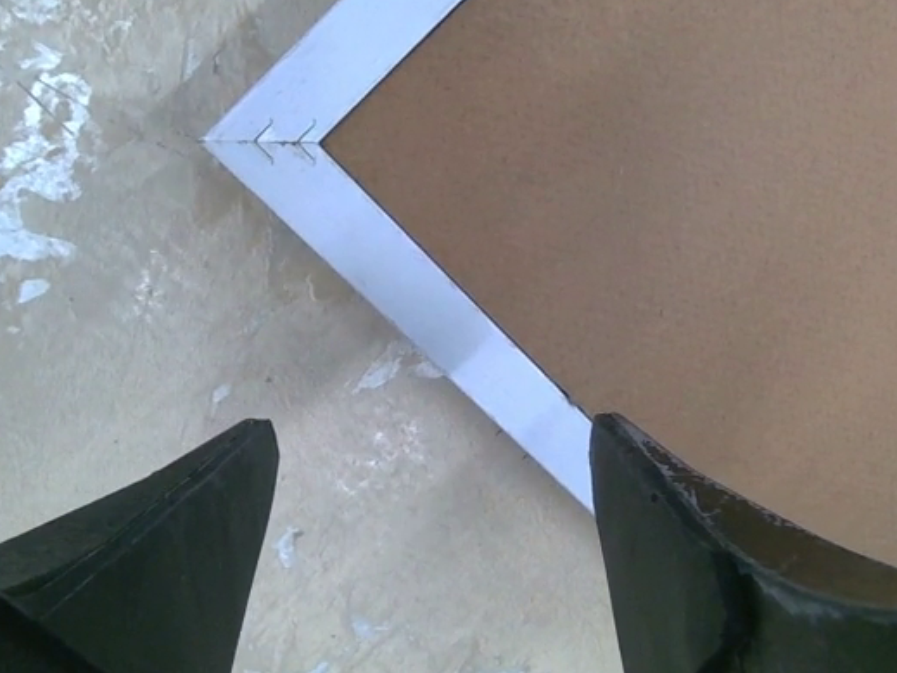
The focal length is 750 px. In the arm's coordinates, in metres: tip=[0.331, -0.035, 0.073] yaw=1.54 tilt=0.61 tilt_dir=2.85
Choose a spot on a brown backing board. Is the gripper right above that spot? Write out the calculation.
Brown backing board: at (780, 144)
Where the gripper would land: (404, 342)
Error right in the image ~ 0.099 m
Error up in the image ~ 0.055 m
Image right, in the arm's axes = (cos(yaw), sin(yaw)) = (cos(1.54), sin(1.54)) = (0.031, 1.000)
Image up, in the arm's axes = (-sin(yaw), cos(yaw)) = (-1.000, 0.031)
Move = error right * image right + error up * image up = 0.099 * (0.031, 1.000) + 0.055 * (-1.000, 0.031) = (-0.052, 0.101) m
Target = tip + move = (0.331, -0.035) + (-0.052, 0.101) = (0.279, 0.066) m
Distance to move = sqrt((-0.052)**2 + 0.101**2) = 0.114 m
Lined up (within 0.02 m)? 0.114 >= 0.02, so no
